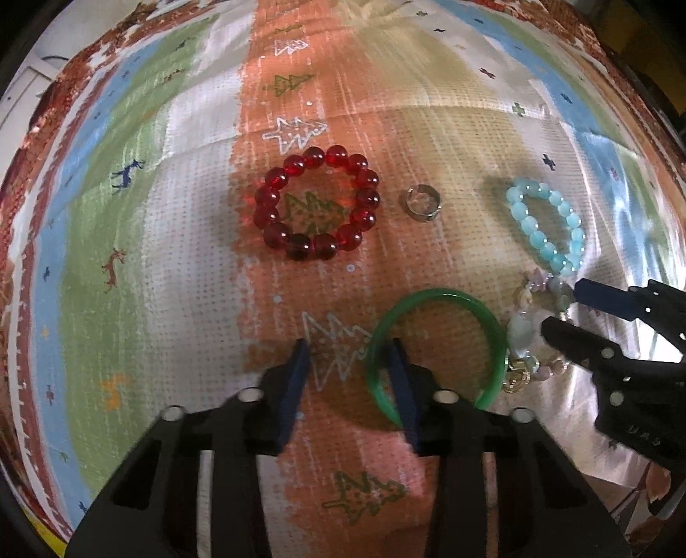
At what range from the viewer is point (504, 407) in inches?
4.50

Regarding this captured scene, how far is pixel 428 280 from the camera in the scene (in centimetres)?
13.1

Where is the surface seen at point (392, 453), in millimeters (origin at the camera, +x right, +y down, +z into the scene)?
(22, 84, 109)

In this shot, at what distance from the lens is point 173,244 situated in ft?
0.430

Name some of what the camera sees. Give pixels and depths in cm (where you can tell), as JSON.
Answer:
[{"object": "red bead bracelet", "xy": [315, 157]}, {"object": "charm bracelet", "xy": [520, 331]}, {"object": "turquoise bead bracelet", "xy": [536, 235]}, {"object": "green bangle", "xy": [442, 295]}, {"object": "striped cloth", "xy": [128, 258], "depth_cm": 12.8}, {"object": "small silver ring", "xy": [429, 214]}]

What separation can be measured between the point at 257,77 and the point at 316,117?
8.6 centimetres

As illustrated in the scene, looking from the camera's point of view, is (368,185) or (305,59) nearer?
(368,185)

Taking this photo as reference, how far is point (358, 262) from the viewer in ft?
0.437

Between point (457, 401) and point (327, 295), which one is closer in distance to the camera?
point (457, 401)

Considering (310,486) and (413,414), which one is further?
(310,486)

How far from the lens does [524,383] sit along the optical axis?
115mm

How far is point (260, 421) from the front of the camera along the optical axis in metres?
0.069

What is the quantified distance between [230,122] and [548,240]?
0.780 ft

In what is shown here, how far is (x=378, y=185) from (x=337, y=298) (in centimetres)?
7.0

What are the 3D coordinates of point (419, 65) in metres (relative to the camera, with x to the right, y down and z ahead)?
(0.065, -0.198, 0.173)

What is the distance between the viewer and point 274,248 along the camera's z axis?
0.131 m

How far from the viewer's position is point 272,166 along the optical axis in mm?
146

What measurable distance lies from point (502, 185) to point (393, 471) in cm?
18.3
